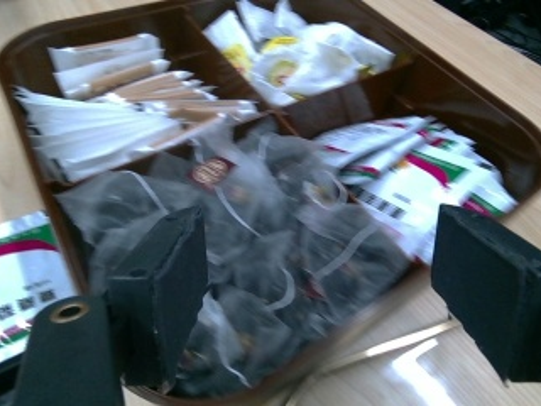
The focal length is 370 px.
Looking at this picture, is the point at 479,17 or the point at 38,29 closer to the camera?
the point at 38,29

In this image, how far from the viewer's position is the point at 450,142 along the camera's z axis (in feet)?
0.749

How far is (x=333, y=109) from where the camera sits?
0.817 feet

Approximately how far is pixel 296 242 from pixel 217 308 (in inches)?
1.78

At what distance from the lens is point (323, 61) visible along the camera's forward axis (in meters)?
0.261

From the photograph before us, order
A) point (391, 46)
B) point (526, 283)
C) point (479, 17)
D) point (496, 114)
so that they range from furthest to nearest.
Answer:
point (479, 17)
point (391, 46)
point (496, 114)
point (526, 283)

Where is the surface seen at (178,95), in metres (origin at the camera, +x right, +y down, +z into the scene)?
(-0.058, -0.068, 0.237)

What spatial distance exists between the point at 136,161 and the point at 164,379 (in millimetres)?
140

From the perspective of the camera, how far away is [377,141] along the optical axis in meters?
0.214

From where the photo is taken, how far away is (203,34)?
0.264 metres

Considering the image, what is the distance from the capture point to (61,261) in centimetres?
20.9

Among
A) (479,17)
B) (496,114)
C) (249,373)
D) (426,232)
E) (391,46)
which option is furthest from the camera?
(479,17)

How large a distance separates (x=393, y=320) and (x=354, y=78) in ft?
0.514

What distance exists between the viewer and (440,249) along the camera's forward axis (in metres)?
0.093

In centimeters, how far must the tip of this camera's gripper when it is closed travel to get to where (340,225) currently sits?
6.2

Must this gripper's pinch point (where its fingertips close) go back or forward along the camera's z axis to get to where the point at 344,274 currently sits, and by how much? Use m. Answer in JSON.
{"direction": "forward", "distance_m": 0.049}

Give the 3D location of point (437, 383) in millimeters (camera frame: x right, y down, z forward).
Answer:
(86, 93, 184)

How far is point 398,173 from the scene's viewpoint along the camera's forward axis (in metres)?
0.211

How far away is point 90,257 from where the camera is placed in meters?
0.160

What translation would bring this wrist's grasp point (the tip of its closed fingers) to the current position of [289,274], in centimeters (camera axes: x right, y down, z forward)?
(-0.6, 2.5, 5.0)

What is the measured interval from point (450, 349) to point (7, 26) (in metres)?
0.441

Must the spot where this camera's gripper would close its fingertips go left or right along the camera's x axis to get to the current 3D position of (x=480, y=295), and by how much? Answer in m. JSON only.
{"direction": "right", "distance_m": 0.031}

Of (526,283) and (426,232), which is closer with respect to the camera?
(526,283)

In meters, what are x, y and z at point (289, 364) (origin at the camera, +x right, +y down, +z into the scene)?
(0.007, 0.056, 0.127)

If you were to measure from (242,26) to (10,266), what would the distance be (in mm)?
225

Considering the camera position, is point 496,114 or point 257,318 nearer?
point 257,318

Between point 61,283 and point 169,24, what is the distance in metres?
0.194
